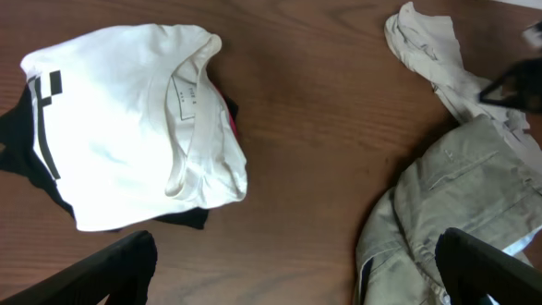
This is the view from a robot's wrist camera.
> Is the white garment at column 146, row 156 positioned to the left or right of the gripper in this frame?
left
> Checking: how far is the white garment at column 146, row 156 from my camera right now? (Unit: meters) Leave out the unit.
0.293
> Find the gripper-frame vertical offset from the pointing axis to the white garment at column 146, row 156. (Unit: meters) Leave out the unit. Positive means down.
0.073
